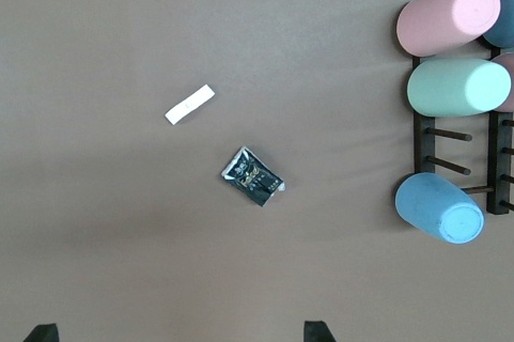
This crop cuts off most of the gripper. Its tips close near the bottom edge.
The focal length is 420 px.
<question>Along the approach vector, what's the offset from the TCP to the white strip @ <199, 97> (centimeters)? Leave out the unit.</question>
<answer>42.9</answer>
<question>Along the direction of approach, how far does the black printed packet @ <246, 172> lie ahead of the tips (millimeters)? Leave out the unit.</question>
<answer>419</answer>
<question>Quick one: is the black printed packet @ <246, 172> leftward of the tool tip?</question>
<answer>nope</answer>
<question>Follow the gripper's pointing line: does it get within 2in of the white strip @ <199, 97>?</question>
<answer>nope</answer>
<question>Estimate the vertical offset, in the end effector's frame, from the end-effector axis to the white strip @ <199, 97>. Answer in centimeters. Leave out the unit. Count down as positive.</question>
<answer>-12.4</answer>
